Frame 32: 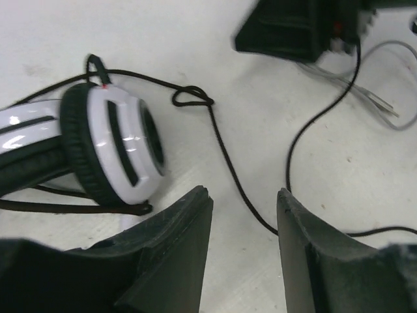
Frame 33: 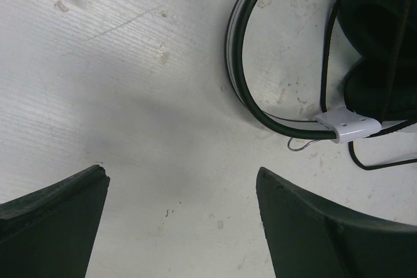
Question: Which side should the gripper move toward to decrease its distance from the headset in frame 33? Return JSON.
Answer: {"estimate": "right"}

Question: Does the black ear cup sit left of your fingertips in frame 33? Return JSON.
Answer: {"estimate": false}

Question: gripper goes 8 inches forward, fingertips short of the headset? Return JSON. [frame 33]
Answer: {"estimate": false}

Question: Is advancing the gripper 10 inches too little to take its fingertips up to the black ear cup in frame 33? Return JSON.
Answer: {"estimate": false}

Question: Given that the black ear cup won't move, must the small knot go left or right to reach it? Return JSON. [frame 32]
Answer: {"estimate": "left"}

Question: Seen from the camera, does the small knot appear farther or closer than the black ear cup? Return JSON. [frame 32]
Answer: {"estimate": "farther"}

